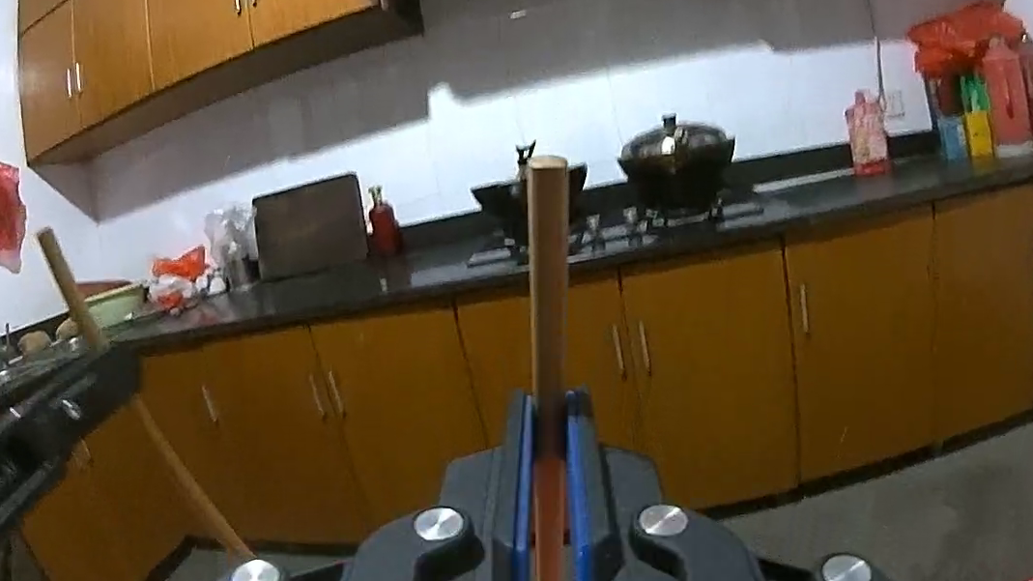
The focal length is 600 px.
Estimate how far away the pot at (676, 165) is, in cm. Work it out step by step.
True size ≈ 27.9 cm
Opposite edges: (623, 150), (725, 179)
Size in pixels = √((725 - 623)² + (179 - 150)²) = 106 px
Depth = focal length × true size / size in pixels = 600 × 27.9 / 106 = 157.9 cm
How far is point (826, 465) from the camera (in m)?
1.356
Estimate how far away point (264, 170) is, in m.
1.923
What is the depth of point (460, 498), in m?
0.087
